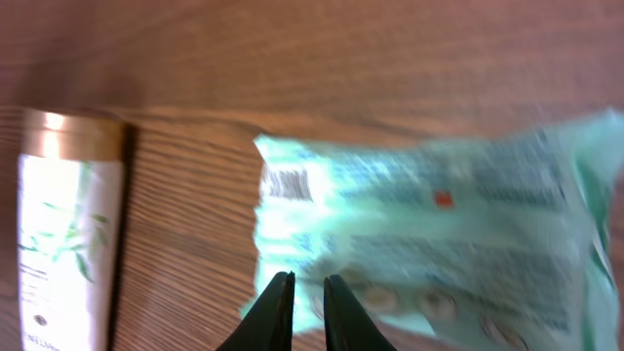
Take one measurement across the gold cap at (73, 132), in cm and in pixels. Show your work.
Real size: about 2.5 cm
Edge pixels: (71, 159), (75, 113)
Size in the image = sqrt((75 - 71)^2 + (159 - 113)^2) = 46 px
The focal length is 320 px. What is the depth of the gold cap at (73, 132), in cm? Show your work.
Depth = focal length * real size / size in the image = 320 * 2.5 / 46 = 17.4 cm
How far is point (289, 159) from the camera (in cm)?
15.1
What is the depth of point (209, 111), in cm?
17.8
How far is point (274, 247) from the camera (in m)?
0.151
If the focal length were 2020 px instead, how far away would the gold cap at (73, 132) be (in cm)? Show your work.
Depth = focal length * real size / size in the image = 2020 * 2.5 / 46 = 109.8 cm
